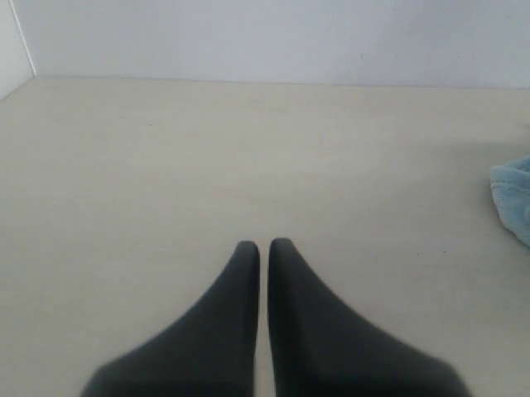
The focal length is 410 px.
1. In which direction and by how much should the end effector translate sideways to align with the towel @ [513, 198]? Give it in cm.
23.7 cm to the right.
2. how far forward along the gripper's pointing direction is the towel @ [513, 198] relative to the finger tips
Give it in cm.
About 26.0 cm, forward only.
